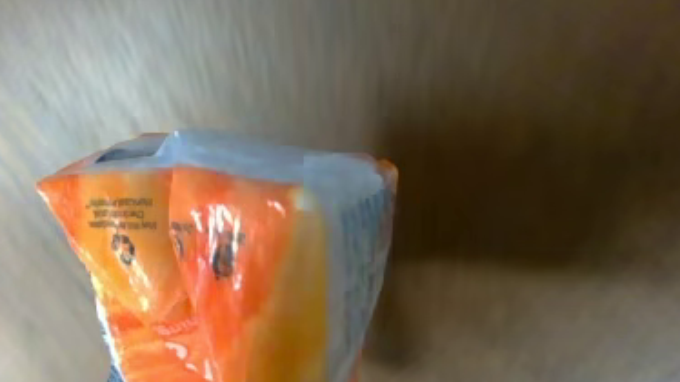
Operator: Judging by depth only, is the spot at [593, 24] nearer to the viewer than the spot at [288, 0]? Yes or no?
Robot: yes
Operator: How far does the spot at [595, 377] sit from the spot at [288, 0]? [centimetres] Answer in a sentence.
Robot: It comes to 8.3 centimetres.
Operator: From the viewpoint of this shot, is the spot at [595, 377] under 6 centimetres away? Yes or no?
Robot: no
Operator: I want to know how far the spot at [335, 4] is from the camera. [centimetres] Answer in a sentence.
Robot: It's about 10.6 centimetres away.
